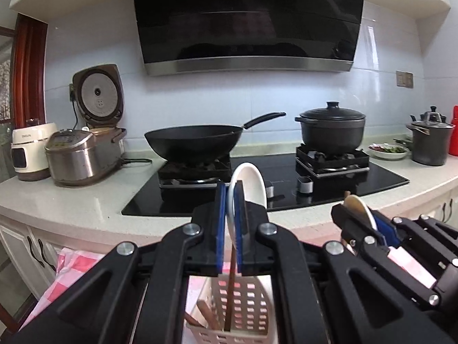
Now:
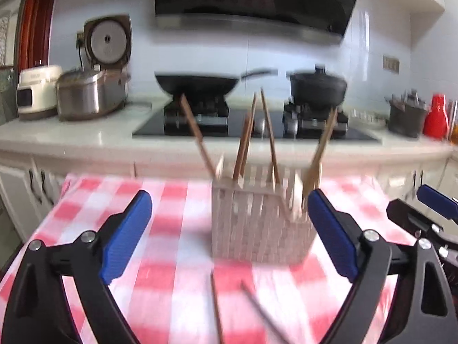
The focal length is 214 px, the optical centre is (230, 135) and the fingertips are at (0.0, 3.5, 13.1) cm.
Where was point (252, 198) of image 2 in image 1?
[241, 339]
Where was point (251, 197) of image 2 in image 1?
[240, 338]
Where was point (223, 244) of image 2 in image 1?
out of view
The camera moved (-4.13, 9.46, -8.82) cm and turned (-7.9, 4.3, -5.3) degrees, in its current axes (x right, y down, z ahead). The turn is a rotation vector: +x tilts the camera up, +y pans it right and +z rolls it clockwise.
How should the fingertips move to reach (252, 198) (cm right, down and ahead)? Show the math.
Match in image 1: (241, 339)
Lens distortion: too large to triangulate
Depth by eye ≈ 24.0 cm
Right of the camera ≈ 2.6 cm
Down from the camera ≈ 7.3 cm
From the fingertips = (right, down, depth) − fingertips = (2.6, 7.3, 24.0) − (0.0, 3.5, 13.1) = (2.6, 3.8, 10.9) cm
Between the fingers? no
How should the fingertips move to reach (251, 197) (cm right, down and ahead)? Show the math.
Match in image 1: (240, 338)
Lens distortion: too large to triangulate
Depth by eye ≈ 23.9 cm
Right of the camera ≈ 2.5 cm
Down from the camera ≈ 7.1 cm
From the fingertips = (right, down, depth) − fingertips = (2.5, 7.1, 23.9) − (0.0, 3.5, 13.1) = (2.5, 3.6, 10.8) cm
Between the fingers? no
